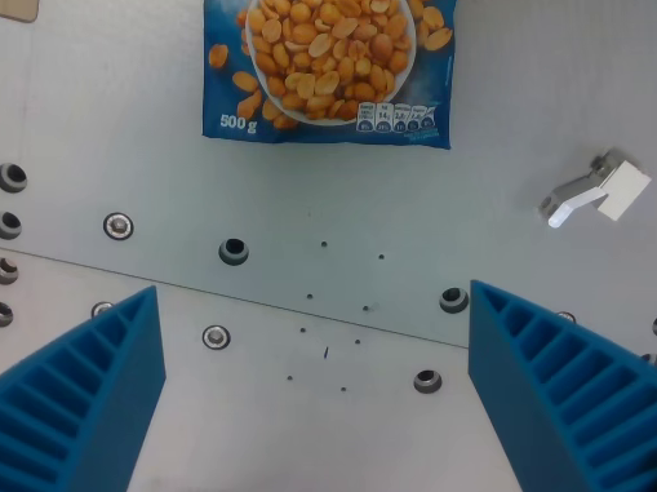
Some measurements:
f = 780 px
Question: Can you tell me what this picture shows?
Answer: Two blue ribbed gripper jaws reach over a pale grey surface dotted with holes, with a blue bag picturing peanuts at the top and a small metal and white object on the right.

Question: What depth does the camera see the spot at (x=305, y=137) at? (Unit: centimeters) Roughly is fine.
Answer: 37 cm.

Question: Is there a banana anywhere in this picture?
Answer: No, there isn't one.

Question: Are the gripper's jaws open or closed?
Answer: The gripper's jaws are open, with a wide gap between them.

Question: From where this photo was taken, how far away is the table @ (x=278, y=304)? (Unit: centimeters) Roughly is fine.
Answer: 42 cm.

